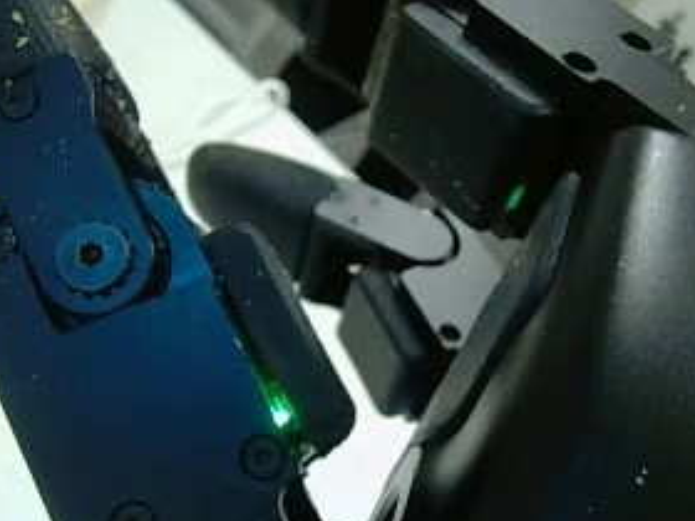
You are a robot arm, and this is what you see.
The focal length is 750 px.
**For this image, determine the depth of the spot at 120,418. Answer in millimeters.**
Roughly 68 mm.

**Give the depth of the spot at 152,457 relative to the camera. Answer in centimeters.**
Somewhere near 6.7 cm.

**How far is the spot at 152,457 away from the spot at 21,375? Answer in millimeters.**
Roughly 14 mm in a straight line.

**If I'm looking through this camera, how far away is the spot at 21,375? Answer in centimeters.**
Approximately 6.9 cm.

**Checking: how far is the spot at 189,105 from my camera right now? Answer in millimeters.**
Depth: 481 mm.

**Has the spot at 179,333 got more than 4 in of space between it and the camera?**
no

